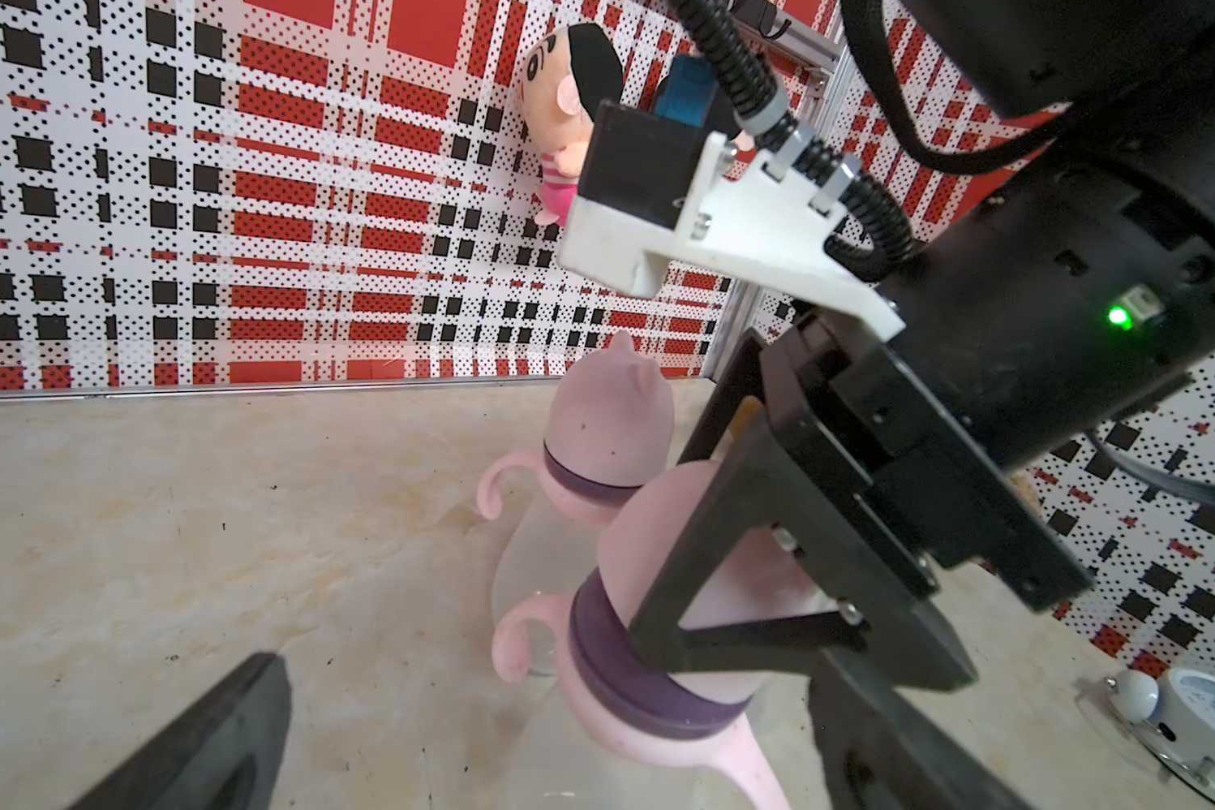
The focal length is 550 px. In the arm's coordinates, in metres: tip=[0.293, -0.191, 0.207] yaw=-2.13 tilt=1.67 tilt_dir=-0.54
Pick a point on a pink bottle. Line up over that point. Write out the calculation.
Pink bottle: at (598, 458)
Spot straight below the gripper: below the image
Error right in the image ≈ 0.039 m
Error up in the image ≈ 0.167 m
Image right, in the arm's axes = (cos(yaw), sin(yaw)) = (cos(-2.13), sin(-2.13)) = (-0.531, -0.848)
Image up, in the arm's axes = (-sin(yaw), cos(yaw)) = (0.848, -0.531)
Move = error right × image right + error up × image up = 0.039 × (-0.531, -0.848) + 0.167 × (0.848, -0.531) = (0.121, -0.122) m
New position = tip + move = (0.293, -0.191) + (0.121, -0.122) = (0.414, -0.313) m
Distance to move = √(0.121² + (-0.122)²) = 0.172 m
Lined up already (within 0.02 m)? 0.172 ≥ 0.02, so no
